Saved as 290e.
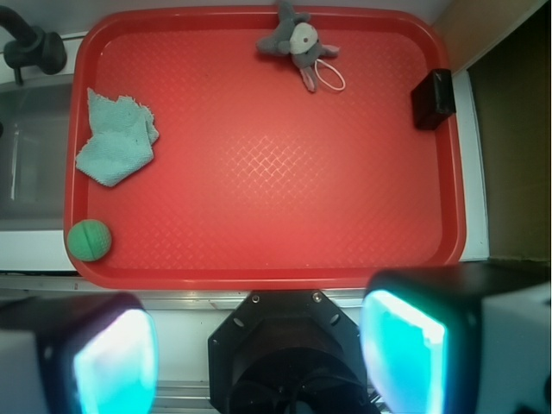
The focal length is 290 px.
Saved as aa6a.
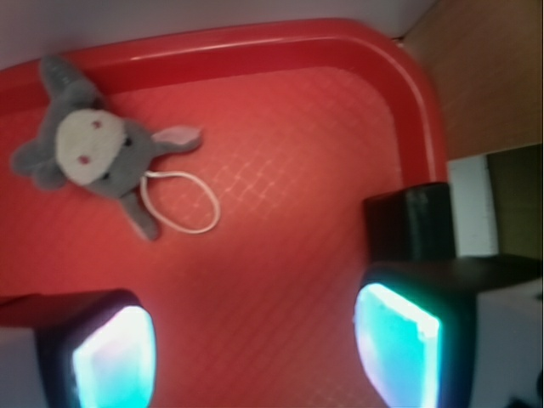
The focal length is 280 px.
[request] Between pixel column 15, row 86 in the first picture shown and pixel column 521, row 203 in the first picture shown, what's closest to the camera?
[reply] Pixel column 521, row 203 in the first picture shown.
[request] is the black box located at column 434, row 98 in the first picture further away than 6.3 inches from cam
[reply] Yes.
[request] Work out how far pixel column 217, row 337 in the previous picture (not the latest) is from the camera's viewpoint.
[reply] 10.2 inches.
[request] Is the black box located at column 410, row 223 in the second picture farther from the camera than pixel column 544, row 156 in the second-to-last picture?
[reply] No.
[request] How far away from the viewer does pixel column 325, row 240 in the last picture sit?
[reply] 5.9 inches.
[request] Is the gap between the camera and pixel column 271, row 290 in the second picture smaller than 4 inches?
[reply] No.
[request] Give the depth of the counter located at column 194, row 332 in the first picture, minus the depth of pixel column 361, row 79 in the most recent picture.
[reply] 5.3 inches.
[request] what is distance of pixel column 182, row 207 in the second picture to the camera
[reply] 5.8 inches.
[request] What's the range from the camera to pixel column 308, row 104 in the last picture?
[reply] 5.9 inches.
